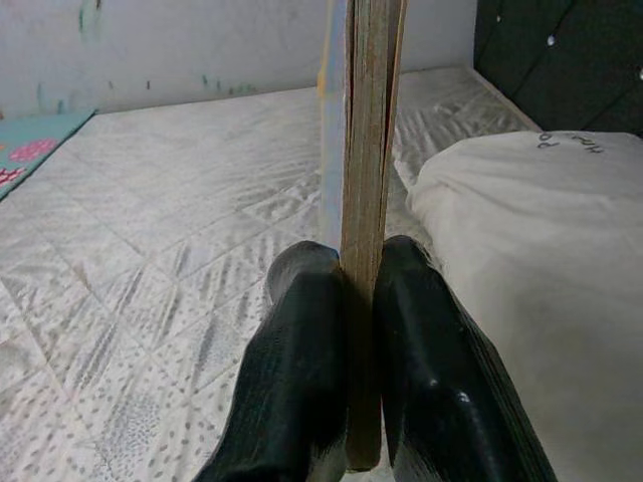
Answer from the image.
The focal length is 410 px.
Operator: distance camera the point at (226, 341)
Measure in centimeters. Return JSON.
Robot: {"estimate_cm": 54.2}
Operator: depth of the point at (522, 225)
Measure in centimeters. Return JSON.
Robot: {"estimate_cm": 43.4}
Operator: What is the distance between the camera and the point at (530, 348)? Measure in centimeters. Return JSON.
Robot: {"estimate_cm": 34.8}
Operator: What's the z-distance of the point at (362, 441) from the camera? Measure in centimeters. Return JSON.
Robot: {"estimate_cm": 8.6}
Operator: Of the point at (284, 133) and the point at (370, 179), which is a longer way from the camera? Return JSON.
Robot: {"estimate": "point at (284, 133)"}
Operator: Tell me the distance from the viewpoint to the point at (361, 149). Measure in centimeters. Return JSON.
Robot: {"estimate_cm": 7.5}
